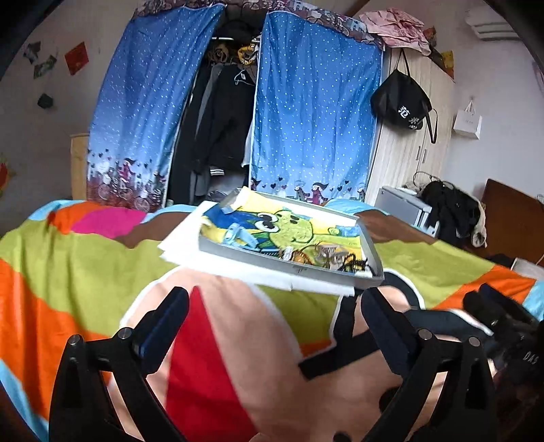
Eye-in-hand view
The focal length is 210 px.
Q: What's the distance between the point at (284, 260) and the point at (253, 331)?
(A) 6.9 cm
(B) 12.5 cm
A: (B) 12.5 cm
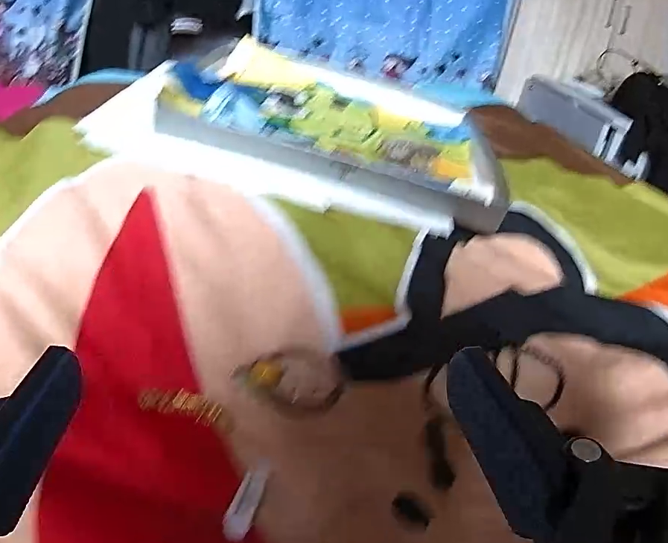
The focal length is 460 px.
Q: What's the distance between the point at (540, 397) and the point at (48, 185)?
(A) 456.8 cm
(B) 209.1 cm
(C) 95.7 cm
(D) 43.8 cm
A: (D) 43.8 cm
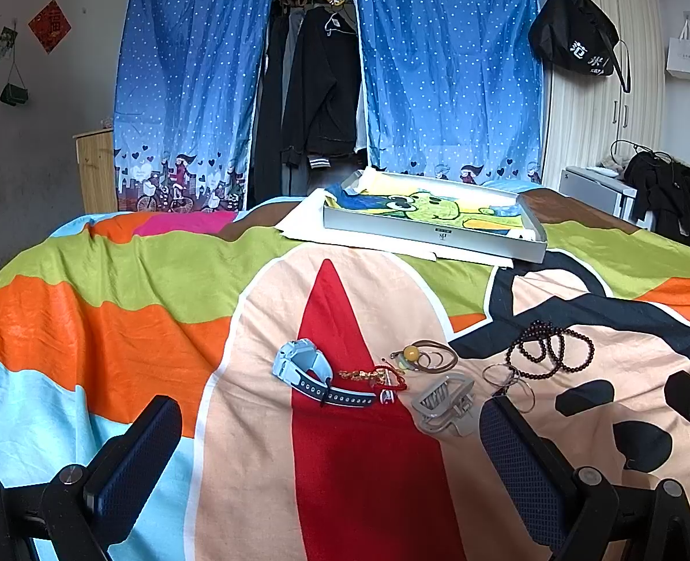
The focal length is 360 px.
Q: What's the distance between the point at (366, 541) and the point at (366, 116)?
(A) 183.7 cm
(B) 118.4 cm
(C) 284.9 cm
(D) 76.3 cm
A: (B) 118.4 cm
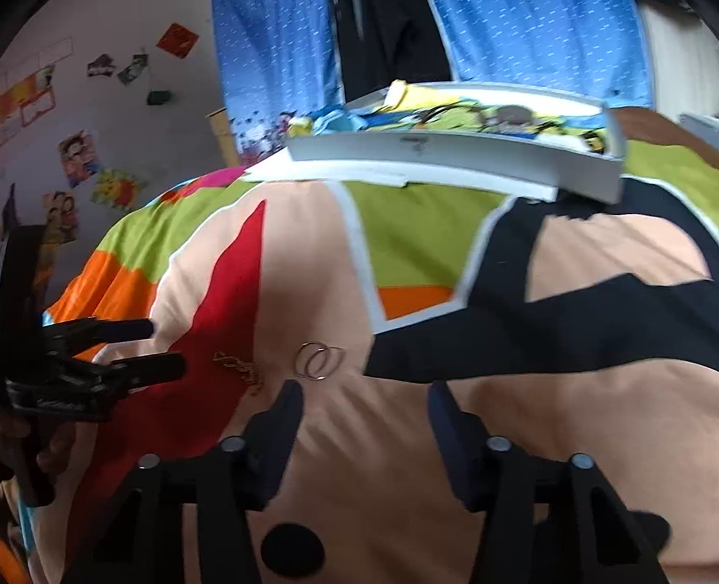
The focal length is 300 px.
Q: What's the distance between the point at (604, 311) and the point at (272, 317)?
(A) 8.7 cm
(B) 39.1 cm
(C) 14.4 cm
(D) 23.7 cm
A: (D) 23.7 cm
